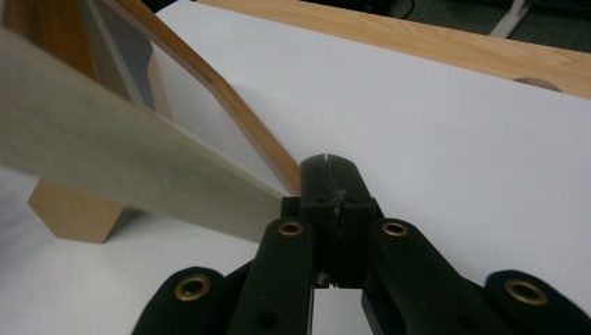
i need the depth for point [308, 263]
61 mm
I want to know how far point [321, 38] is from the camera.
379 mm
Which is closer to where the photo was taken from, point [448, 240] or point [246, 94]?
point [448, 240]
Estimate depth: point [569, 207].
200 mm
Determine whether point [73, 242] or point [565, 212] is closer to the camera.
point [565, 212]
What distance separates point [565, 212] from point [246, 94]?
290 mm
